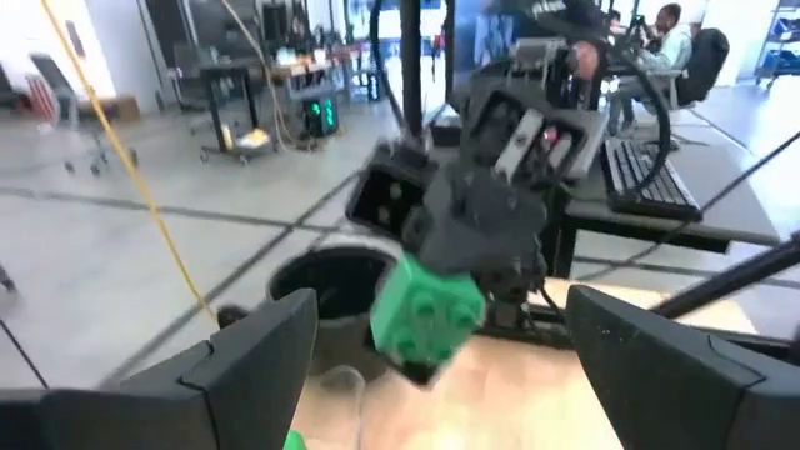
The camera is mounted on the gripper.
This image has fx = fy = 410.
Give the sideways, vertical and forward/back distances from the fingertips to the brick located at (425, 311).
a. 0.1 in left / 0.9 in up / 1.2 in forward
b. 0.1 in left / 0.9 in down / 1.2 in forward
b

